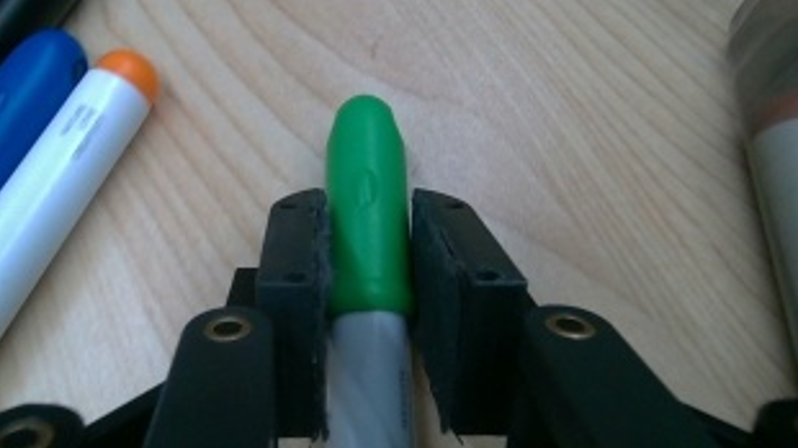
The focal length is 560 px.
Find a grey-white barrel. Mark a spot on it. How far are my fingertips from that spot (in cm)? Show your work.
Where the fingertips would meet: at (364, 231), depth ≈ 11.2 cm
Grey-white barrel: at (369, 410), depth ≈ 7.4 cm
Forward = object depth − fingertip depth = 7.4 − 11.2 = -3.8 cm
Right of the fingertips ≈ -0.2 cm
Down from the fingertips ≈ 2.2 cm
Distance = √(forward² + right² + down²) = √((-3.8)² + (-0.2)² + 2.2²) = 4.4 cm
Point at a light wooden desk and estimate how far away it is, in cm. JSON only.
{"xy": [549, 45], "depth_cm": 14.1}
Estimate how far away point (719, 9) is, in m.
0.147
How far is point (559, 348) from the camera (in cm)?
6.2
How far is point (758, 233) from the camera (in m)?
0.117
